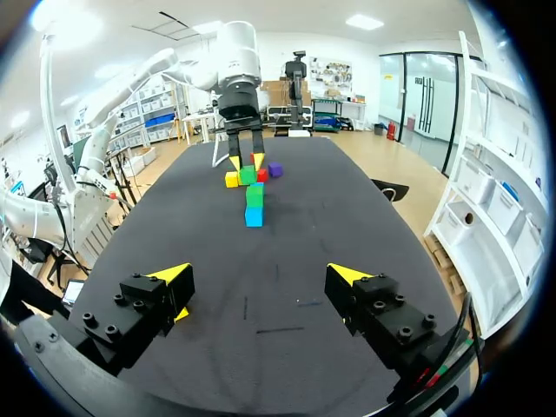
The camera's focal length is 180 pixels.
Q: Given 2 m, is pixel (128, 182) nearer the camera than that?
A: yes
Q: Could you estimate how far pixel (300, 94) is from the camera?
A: 2.29 m
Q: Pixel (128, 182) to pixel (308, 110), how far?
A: 3.66 m
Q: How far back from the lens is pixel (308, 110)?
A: 3.60 m
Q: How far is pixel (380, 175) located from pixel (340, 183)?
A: 2.13 m
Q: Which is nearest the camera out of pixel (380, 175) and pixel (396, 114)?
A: pixel (380, 175)
